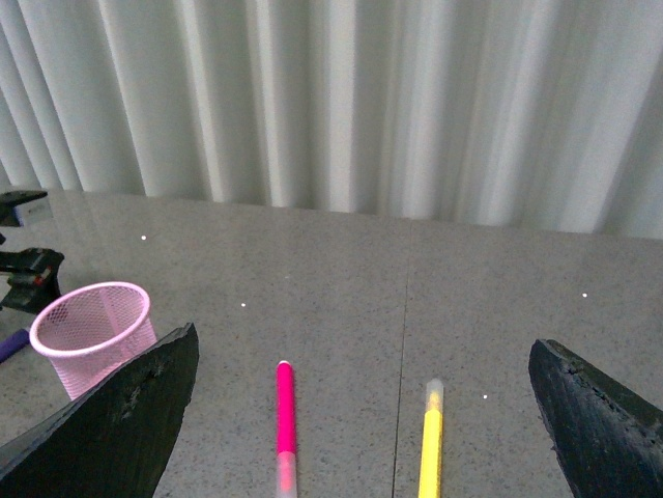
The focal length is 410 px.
Q: Along the viewing direction, how far away is the pink pen at (286, 433)?
(1) 56.3 cm
(2) 19.6 cm
(3) 95.5 cm
(4) 33.2 cm
A: 4
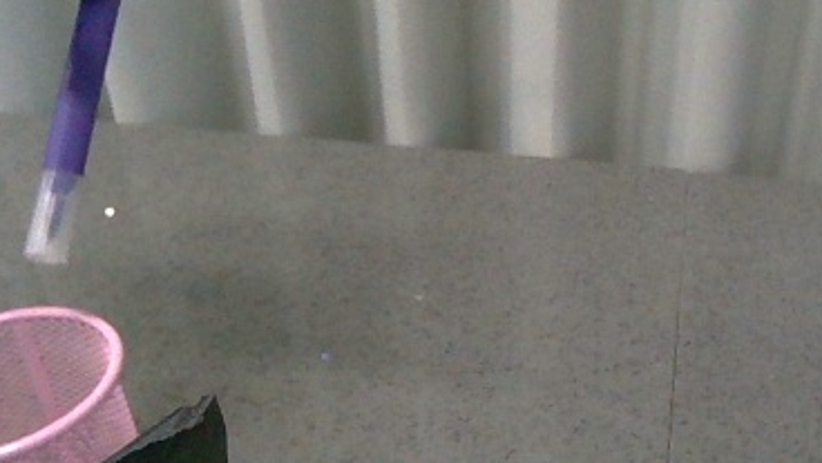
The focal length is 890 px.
Q: Along the viewing direction, how far away is the cup at (1, 410)?
(1) 36.1 cm
(2) 18.3 cm
(3) 140.3 cm
(4) 71.2 cm
A: 1
